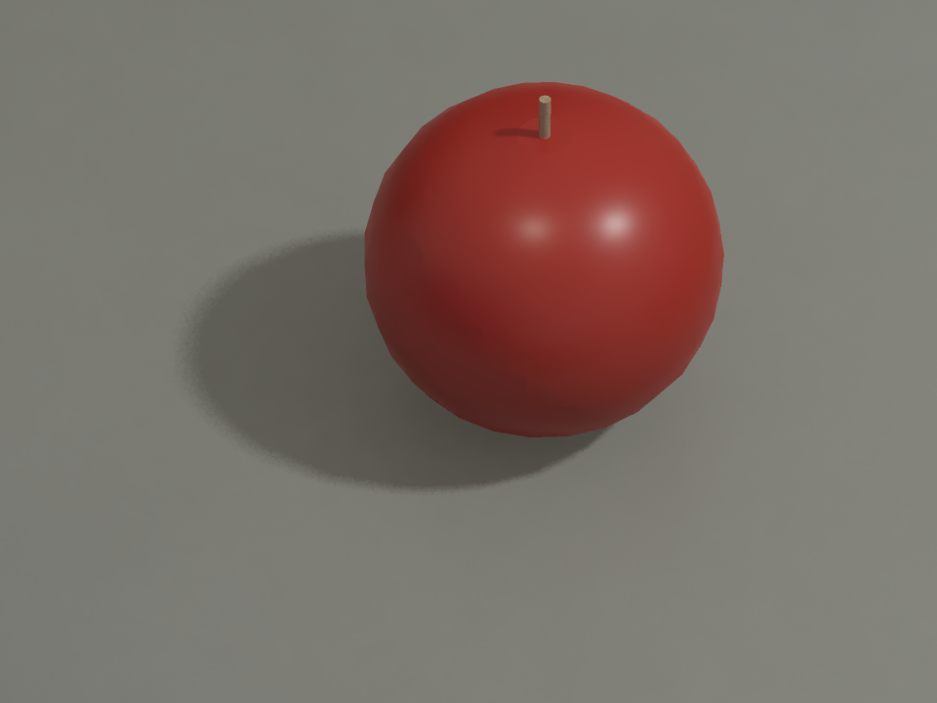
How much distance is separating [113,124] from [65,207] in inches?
1.31

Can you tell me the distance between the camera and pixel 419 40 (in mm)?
646

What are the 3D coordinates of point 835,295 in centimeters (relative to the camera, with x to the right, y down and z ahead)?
(9.1, -1.4, 57.6)

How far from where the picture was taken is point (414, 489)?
53.5 cm

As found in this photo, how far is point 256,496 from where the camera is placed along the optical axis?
53.5cm

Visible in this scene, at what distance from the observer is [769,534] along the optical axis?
1.722ft

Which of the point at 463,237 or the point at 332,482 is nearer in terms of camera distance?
the point at 463,237

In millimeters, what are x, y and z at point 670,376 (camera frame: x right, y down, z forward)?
(45, 6, 520)

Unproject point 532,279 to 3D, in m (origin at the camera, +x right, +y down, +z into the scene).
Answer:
(0.013, -0.015, 0.493)

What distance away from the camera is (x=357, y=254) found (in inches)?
23.16

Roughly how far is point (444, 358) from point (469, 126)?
0.168 ft

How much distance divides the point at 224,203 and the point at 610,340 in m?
0.143

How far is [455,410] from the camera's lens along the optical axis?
1.716ft

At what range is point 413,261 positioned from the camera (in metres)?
0.504

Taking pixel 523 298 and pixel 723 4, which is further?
pixel 723 4

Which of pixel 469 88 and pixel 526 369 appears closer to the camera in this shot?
pixel 526 369

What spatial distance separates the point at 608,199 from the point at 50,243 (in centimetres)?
16.6

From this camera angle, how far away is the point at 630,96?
62.8 cm

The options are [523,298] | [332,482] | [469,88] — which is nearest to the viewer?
[523,298]

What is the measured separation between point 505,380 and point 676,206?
2.08 inches

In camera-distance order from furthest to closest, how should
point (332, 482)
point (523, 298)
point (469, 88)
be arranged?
point (469, 88)
point (332, 482)
point (523, 298)

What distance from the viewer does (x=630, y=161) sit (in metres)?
0.504
